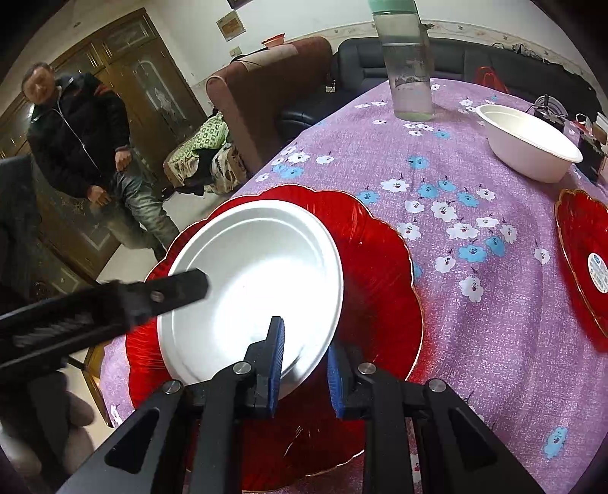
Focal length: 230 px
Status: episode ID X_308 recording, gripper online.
**Work out how far the large red scalloped plate @ [380, 274] is from the white bowl @ [250, 281]. Measure in m.**
about 0.093m

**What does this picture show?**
A black gripper is at a white bowl tilted on a red scalloped plate, on a table with a purple flowered cloth.

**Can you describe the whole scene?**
A table covered with a purple flowered cloth holds red plates, white bowls and a clear bottle with a green top, with a black gripper reaching in from the bottom. Behind the table are a dark sofa with a brown arm and a pale wall. A person in a dark jacket stands on the left near a brown door.

**What's the distance from my viewpoint to the large red scalloped plate @ [380, 274], in m?**
about 0.123m

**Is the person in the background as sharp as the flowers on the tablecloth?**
No, the person is blurrier.

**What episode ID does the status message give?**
X_308

**I'd like the distance from the camera to the white bowl @ [250, 281]. Measure in m.**
about 0.169m

